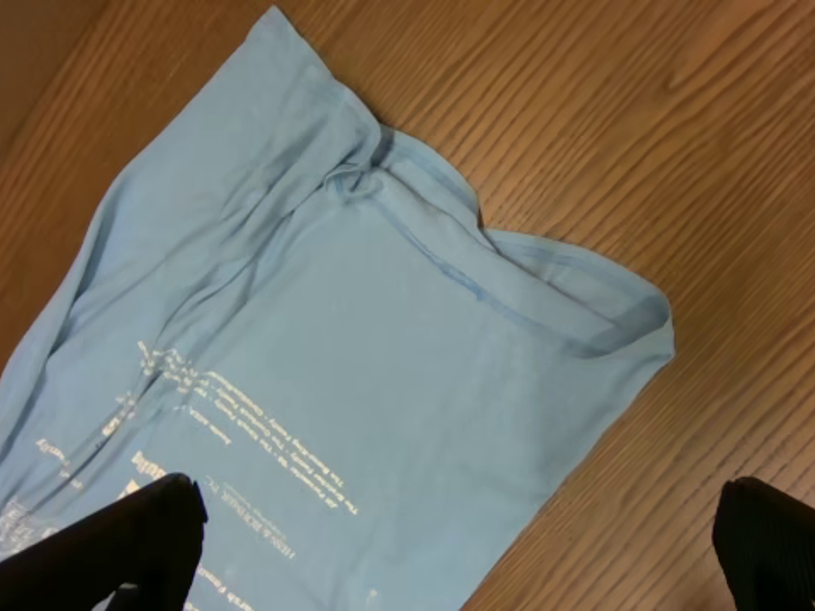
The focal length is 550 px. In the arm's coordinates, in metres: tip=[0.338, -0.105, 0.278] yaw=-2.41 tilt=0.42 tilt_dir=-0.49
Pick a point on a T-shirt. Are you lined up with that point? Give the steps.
T-shirt: pixel (318, 347)
Where the gripper would land: (524, 340)
Error right in the picture ≈ -0.153 m
Error up in the picture ≈ -0.008 m
Picture right, in the arm's axes = (cos(yaw), sin(yaw)) = (cos(-2.41), sin(-2.41)) = (-0.744, -0.668)
Picture up, in the arm's axes = (-sin(yaw), cos(yaw)) = (0.668, -0.744)
Move = error right · picture right + error up · picture up = -0.153 · (-0.744, -0.668) + (-0.008) · (0.668, -0.744) = (0.108, 0.108) m
Goal = tip + move = (0.338, -0.105) + (0.108, 0.108) = (0.446, 0.003) m
Length of the move = √(0.108² + 0.108²) = 0.153 m
Lined up (within 0.02 m)? 0.153 ≥ 0.02, so no
